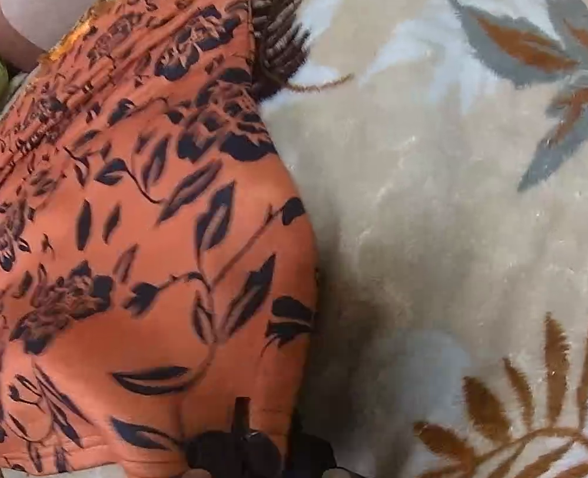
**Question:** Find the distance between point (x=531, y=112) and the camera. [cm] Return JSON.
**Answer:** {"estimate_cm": 9.9}

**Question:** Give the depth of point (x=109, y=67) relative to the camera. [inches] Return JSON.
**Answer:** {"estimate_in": 10.5}

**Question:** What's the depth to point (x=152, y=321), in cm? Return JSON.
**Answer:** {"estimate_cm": 13.0}

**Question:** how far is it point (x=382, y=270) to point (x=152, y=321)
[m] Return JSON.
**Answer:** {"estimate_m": 0.088}

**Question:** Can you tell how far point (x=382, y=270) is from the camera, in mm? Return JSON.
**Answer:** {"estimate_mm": 108}

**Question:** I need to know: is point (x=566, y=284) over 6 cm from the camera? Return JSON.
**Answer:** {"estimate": true}

